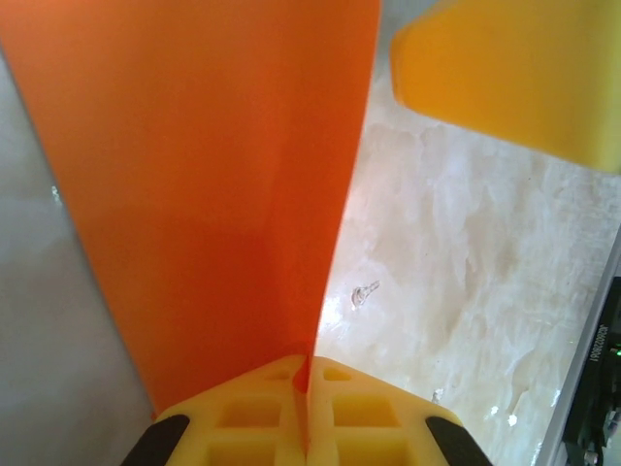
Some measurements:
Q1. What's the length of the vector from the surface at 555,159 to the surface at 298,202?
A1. 22.8 cm

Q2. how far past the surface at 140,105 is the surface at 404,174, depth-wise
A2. 6.1 cm

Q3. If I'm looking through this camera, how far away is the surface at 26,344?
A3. 6.6 cm

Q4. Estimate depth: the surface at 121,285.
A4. 7.6 cm

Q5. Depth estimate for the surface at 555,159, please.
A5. 25.3 cm

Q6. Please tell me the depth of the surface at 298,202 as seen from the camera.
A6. 10.6 cm

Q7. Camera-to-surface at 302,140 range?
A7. 10.5 cm

